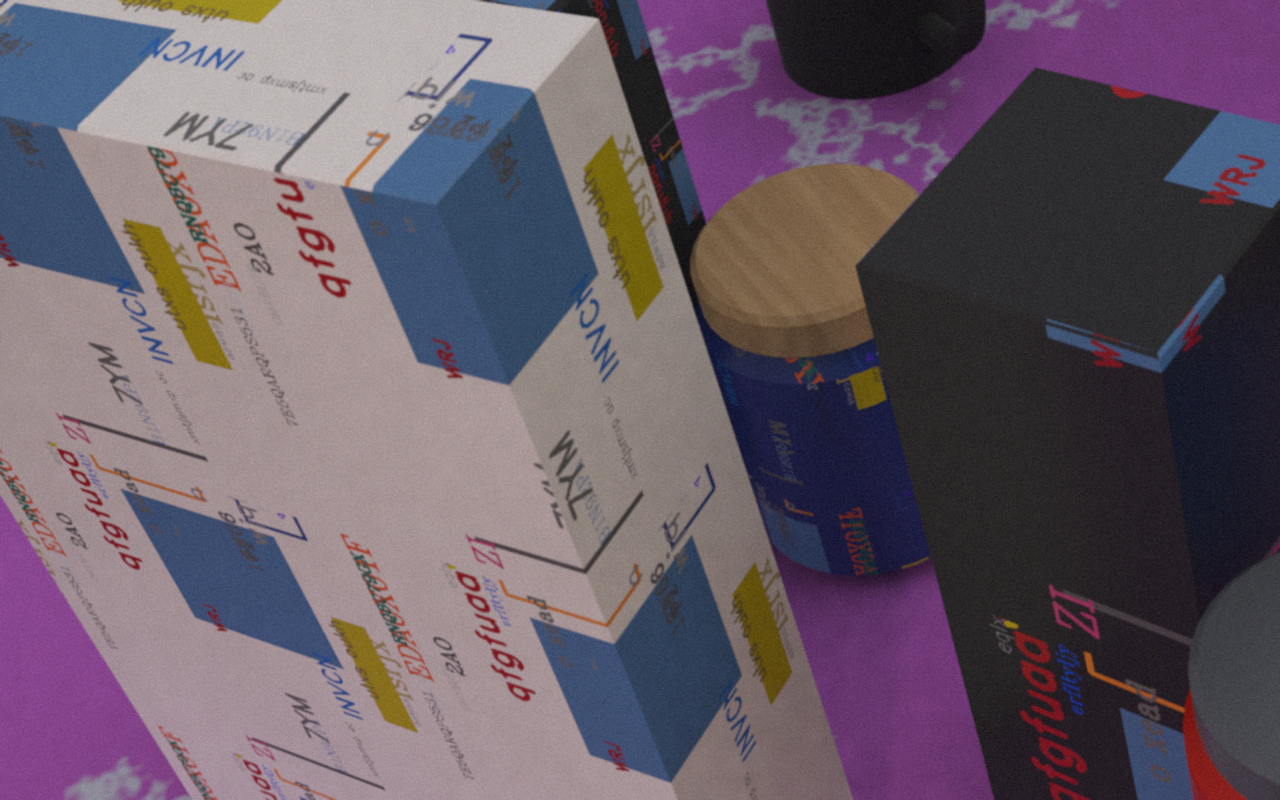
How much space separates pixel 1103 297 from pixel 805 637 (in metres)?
0.245

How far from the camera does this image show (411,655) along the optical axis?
535 mm

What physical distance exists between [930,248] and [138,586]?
0.229 meters

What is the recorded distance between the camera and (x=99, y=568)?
59.6 centimetres

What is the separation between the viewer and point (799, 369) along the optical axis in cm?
63.0

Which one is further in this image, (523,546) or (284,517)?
(284,517)

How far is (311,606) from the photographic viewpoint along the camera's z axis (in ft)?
1.788

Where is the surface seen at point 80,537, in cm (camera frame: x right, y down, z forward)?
(-13.8, 3.4, 58.9)

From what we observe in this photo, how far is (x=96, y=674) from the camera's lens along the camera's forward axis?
74.1 cm

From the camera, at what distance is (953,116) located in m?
0.832

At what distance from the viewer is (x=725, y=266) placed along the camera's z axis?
0.641m

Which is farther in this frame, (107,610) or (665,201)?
(665,201)

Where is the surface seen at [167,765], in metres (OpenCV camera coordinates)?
(-0.140, 0.108, 0.705)

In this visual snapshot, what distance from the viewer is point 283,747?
0.616 meters

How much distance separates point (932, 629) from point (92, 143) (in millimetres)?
306

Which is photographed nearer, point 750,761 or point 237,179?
point 237,179

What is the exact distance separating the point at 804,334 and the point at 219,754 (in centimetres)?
19.4
